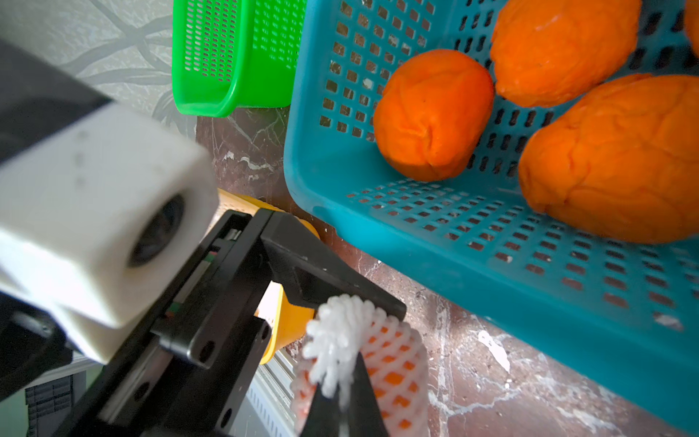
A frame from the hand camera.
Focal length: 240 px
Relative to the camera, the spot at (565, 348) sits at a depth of 7.2 centimeters.
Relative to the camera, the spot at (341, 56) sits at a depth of 16.1 centimeters.
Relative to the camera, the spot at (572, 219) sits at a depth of 11.1 centimeters.
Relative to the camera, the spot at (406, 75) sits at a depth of 14.3 centimeters.
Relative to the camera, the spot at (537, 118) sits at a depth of 15.5 centimeters.
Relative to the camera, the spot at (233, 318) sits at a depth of 10.9 centimeters.
